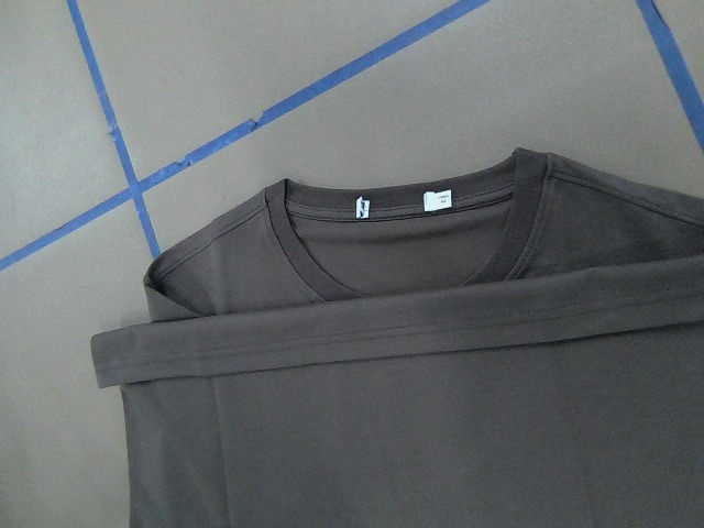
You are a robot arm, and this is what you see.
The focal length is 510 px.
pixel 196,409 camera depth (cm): 41
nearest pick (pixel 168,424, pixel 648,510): pixel 648,510
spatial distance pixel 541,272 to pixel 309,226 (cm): 16
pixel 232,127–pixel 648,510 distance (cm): 37
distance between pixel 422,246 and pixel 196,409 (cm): 23
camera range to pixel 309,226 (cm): 38
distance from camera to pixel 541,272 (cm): 32
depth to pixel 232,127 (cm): 40
